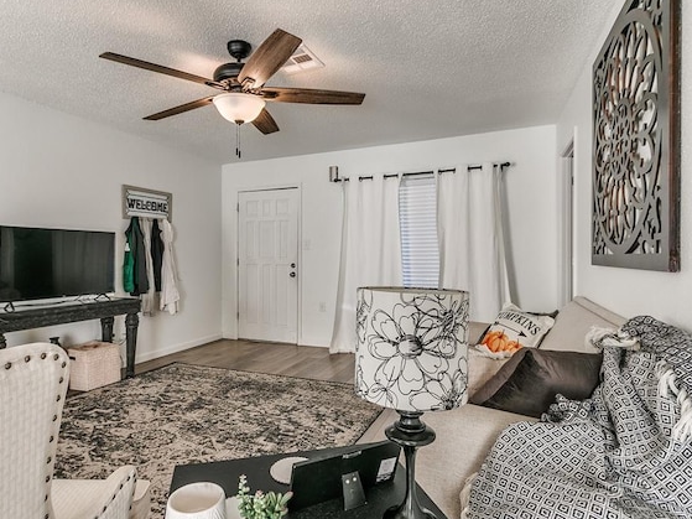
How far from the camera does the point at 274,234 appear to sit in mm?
5467

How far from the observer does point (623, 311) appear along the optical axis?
1.93 m

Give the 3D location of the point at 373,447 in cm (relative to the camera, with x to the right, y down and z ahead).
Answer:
(7, 49, 110)

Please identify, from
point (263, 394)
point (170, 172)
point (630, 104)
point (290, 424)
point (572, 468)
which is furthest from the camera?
point (170, 172)

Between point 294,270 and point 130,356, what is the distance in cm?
220

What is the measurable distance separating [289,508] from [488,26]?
97.0 inches

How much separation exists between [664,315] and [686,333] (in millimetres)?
306

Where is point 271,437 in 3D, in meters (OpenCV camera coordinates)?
(-0.46, 1.10, 2.58)

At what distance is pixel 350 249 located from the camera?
4.92 meters

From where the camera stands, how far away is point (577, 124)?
3.00 metres

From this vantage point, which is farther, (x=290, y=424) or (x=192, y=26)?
(x=290, y=424)

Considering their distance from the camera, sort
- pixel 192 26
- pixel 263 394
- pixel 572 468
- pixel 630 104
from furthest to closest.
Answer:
pixel 263 394
pixel 192 26
pixel 630 104
pixel 572 468

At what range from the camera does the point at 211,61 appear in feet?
8.52

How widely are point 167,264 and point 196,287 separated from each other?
701mm

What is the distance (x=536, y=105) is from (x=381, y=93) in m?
1.38

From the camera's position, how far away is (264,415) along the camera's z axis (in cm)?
292

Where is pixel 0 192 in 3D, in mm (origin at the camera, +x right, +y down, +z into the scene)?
(-2667, -516, 3095)

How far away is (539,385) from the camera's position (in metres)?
1.39

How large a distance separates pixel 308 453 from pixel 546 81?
9.95ft

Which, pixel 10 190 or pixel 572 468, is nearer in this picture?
pixel 572 468

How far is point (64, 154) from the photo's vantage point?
357cm

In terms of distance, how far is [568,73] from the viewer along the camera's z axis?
2.93 meters

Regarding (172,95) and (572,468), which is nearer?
(572,468)
